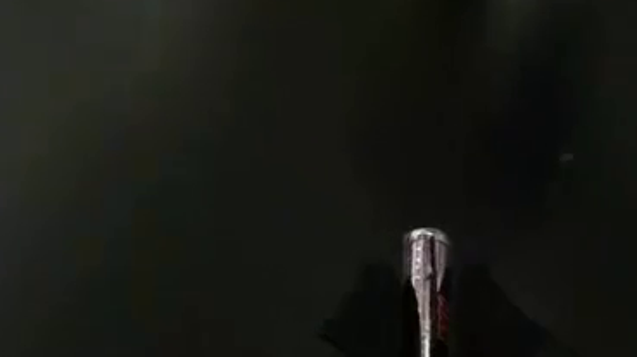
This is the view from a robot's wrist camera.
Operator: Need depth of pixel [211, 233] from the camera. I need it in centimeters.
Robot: 13.6 centimeters or so.
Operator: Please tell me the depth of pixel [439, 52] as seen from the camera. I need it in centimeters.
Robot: That's 16.6 centimeters.
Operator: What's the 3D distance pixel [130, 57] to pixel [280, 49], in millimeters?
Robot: They're about 46 millimeters apart.
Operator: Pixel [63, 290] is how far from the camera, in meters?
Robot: It's roughly 0.131 meters from the lens.
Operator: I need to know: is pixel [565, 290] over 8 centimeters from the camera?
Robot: Yes
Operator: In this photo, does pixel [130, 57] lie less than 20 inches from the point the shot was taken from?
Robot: Yes
